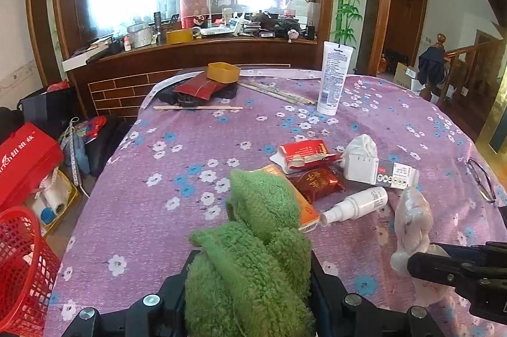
Is the white plastic bottle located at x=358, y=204 more than 0.51in wide?
A. Yes
B. No
Answer: A
Which horizontal direction should the white plastic bottle be moved so that it is in the centre of the image, not off to one side?
A. left
B. right
Answer: A
From where the camera sits, is the white plastic bottle closer or farther than the white tissue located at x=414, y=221?
A. farther
B. closer
Answer: A
Which side of the image should the white tissue move toward to become horizontally centred?
A. right
B. left
Answer: B
